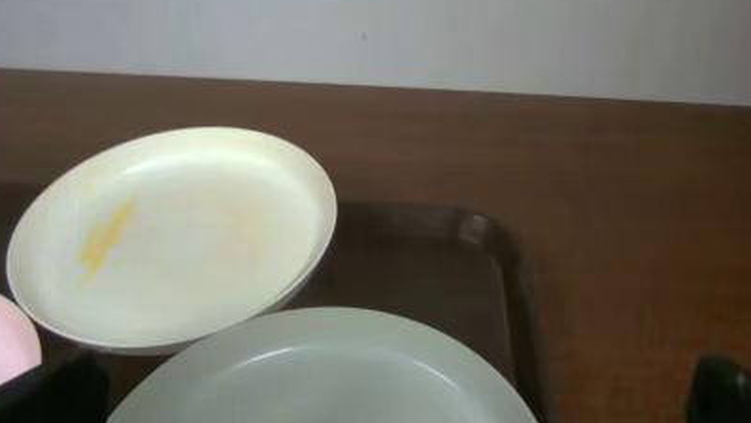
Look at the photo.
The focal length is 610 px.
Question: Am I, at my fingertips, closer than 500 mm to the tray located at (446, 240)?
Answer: Yep

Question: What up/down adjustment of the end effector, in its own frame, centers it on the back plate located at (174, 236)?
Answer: Down: 132 mm

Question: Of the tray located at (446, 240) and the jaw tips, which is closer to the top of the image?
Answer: The tray located at (446, 240)

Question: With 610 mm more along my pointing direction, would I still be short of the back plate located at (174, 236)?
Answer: Nope

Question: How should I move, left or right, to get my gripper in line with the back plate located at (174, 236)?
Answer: left

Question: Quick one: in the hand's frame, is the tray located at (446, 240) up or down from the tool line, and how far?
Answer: Down: 145 mm

